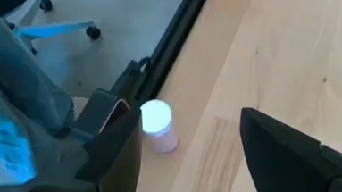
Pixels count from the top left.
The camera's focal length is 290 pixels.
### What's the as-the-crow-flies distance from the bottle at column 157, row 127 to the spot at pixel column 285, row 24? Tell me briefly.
Roughly 19.3 centimeters in a straight line.

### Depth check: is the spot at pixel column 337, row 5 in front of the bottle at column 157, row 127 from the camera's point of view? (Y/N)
N.

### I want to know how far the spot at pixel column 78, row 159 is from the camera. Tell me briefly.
6.7 centimeters.

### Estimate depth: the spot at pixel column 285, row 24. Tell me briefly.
Looks like 30.9 centimeters.

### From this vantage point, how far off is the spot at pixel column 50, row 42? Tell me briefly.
Around 152.9 centimeters.

